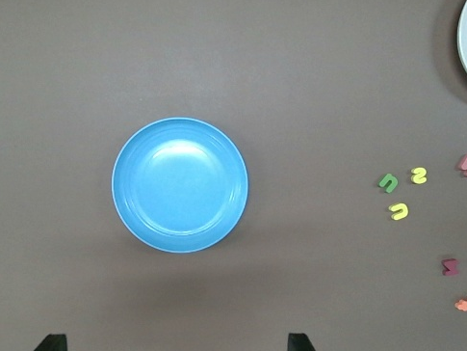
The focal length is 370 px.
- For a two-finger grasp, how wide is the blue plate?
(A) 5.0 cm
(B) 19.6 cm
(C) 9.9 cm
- B
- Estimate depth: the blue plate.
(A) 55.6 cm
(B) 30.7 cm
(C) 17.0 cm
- A
